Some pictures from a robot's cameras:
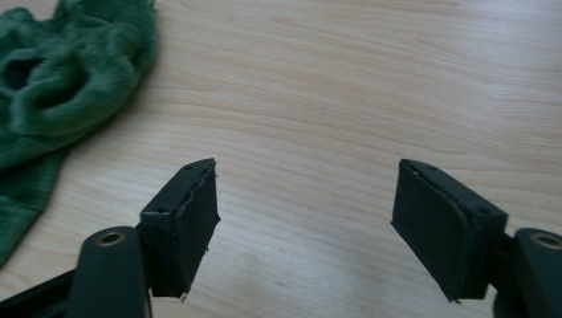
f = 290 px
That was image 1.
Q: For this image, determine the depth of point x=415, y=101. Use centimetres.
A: 17.8
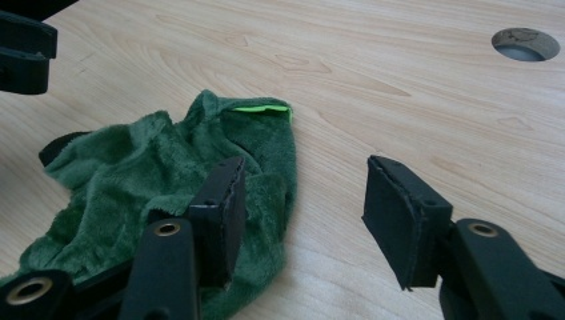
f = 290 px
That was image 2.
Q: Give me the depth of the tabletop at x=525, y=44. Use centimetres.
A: 25.1
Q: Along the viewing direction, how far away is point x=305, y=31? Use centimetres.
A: 30.5
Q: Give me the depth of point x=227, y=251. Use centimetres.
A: 7.3
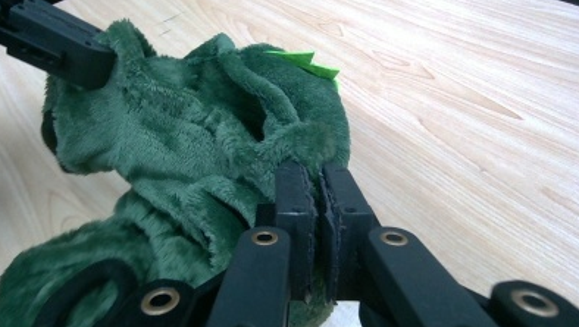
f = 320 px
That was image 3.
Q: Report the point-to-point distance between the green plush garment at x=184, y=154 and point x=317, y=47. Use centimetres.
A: 21.9
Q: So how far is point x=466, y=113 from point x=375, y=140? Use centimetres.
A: 7.7
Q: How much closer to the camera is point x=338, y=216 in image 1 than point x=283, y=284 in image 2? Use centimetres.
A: 2.3
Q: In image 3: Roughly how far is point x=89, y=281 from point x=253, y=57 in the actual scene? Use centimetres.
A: 13.2
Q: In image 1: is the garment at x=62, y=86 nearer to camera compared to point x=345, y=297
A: No.
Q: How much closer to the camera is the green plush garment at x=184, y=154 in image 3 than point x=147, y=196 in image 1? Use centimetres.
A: 2.1
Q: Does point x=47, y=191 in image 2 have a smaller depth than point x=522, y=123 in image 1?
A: No.
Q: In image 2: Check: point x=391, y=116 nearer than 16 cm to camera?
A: No.
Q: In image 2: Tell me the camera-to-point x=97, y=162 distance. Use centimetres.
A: 19.4
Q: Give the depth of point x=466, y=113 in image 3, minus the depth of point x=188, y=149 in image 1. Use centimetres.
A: 8.0
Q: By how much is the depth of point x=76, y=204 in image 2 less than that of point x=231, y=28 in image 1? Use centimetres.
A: 4.3
